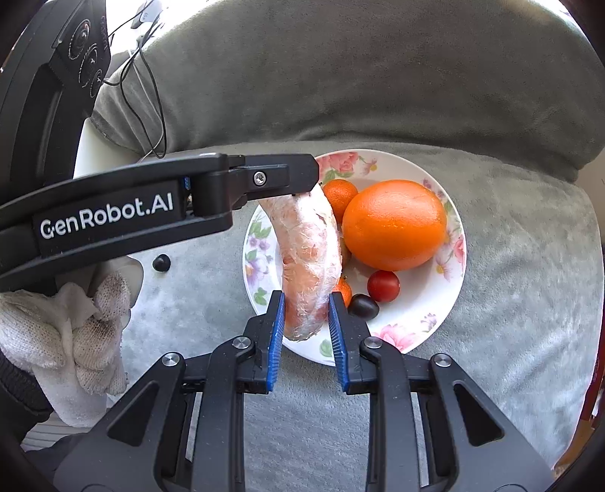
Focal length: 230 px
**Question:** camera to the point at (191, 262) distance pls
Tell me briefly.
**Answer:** The point at (191, 262) lies at roughly 25.1 cm from the camera.

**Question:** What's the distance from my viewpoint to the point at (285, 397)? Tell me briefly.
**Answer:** Seen from the camera, the point at (285, 397) lies at a depth of 16.5 cm.

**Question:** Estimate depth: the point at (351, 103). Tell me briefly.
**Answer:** Relative to the camera, the point at (351, 103) sits at a depth of 21.6 cm.

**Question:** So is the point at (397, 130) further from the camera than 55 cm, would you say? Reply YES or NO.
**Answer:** NO

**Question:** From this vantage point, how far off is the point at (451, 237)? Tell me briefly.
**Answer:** The estimated depth of the point at (451, 237) from the camera is 15.1 cm.

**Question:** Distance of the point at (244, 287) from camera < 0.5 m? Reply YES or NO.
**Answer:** YES

